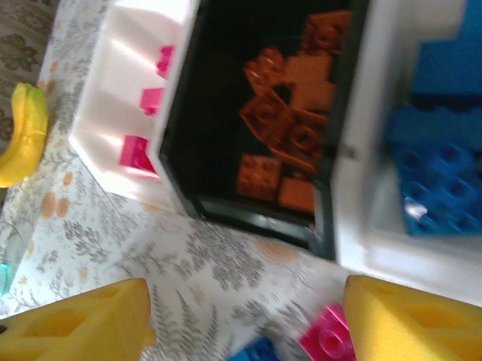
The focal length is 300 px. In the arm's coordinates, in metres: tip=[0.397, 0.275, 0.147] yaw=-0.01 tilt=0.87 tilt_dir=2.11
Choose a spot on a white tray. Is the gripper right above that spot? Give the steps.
White tray: pixel (376, 233)
Going straight down, the gripper lands at: (344, 274)
Offset right in the picture ~ 0.029 m
Offset up in the picture ~ 0.022 m
Picture right, in the arm's axes = (cos(yaw), sin(yaw)) = (cos(-0.01), sin(-0.01)) = (1.000, -0.010)
Picture up, in the arm's axes = (-sin(yaw), cos(yaw)) = (0.010, 1.000)
Move = offset right * picture right + offset up * picture up = 0.029 * (1.000, -0.010) + 0.022 * (0.010, 1.000) = (0.029, 0.022) m
Target = tip + move = (0.397, 0.275) + (0.029, 0.022) = (0.426, 0.297) m
Length of the move = sqrt(0.029**2 + 0.022**2) = 0.036 m
Lined up (within 0.02 m)? 0.036 >= 0.02, so no
